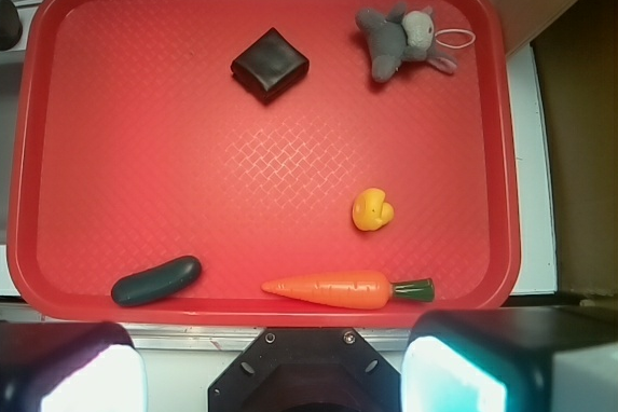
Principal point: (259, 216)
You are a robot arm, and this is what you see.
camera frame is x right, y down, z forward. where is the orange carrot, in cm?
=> 5.6, 5.4, 26.0
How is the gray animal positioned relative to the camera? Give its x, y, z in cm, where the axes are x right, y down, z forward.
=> 11.4, -14.3, 28.2
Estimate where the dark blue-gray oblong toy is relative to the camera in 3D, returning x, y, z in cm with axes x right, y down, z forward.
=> -7.6, 4.8, 26.2
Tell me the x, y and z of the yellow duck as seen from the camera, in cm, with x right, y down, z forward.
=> 8.4, -0.5, 26.9
